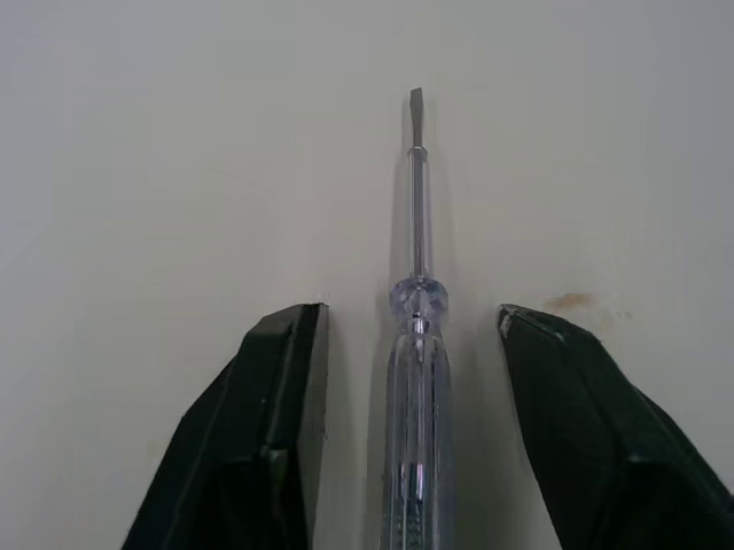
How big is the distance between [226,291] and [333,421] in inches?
1.54

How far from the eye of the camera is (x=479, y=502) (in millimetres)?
86

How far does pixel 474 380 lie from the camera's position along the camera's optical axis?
0.323ft

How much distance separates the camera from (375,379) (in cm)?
9.6

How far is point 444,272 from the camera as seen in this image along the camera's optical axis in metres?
0.11

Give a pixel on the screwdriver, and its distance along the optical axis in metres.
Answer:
(415, 334), 0.100 metres

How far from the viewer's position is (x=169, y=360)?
0.10 metres

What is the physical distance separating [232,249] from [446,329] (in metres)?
0.06

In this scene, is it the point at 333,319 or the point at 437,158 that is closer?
the point at 333,319

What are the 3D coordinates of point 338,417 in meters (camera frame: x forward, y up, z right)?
(0.094, -0.030, -0.006)

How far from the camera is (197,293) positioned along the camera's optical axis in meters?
0.11

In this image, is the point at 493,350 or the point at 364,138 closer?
the point at 493,350

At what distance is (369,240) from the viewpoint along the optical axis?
11.2 cm

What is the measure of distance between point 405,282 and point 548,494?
0.05 m

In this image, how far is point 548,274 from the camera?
0.357ft

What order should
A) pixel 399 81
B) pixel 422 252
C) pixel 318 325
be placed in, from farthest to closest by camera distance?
pixel 399 81 → pixel 422 252 → pixel 318 325

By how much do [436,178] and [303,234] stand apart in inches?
1.52

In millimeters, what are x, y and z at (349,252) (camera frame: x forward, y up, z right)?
(111, 6, -5)
